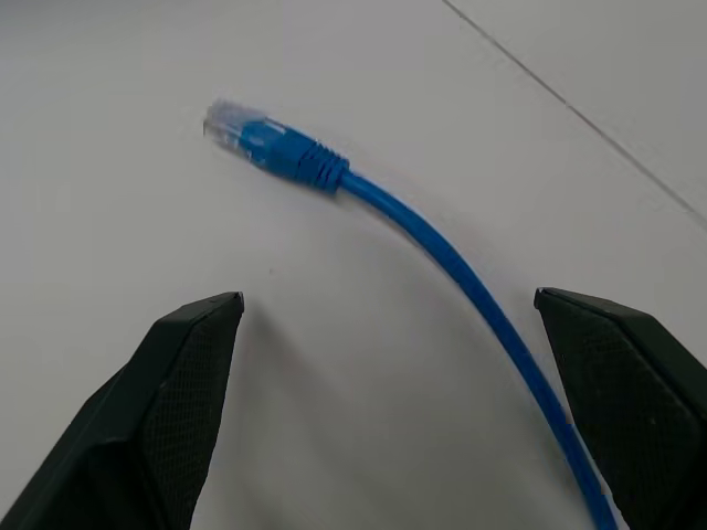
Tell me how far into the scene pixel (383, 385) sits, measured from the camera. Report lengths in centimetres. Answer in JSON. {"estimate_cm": 11.3}
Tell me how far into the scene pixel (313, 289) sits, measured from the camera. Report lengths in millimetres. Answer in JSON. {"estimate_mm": 122}
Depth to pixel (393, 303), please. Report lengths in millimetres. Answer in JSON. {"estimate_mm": 122}
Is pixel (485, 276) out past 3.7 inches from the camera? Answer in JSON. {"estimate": true}
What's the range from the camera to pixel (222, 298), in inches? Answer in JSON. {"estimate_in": 3.7}
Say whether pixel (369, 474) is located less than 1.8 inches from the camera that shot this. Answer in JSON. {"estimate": false}
